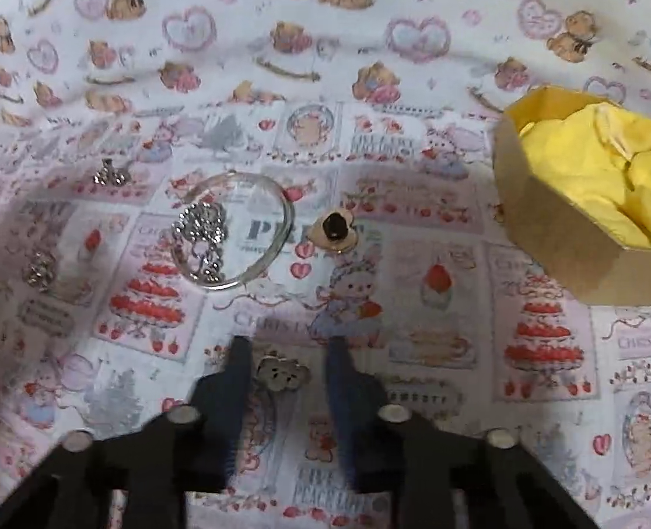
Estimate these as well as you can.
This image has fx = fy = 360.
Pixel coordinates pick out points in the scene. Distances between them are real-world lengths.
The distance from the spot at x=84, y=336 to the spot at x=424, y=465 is 0.151 metres.
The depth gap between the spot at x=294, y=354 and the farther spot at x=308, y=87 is 0.073 metres.
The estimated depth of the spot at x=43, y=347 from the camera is 0.131 metres.
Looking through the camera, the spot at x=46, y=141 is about 0.231 metres away.
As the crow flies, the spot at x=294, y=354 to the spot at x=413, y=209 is 0.086 metres.
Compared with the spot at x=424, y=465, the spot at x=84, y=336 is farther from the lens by 0.073 metres.
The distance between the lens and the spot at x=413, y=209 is 0.164 metres.
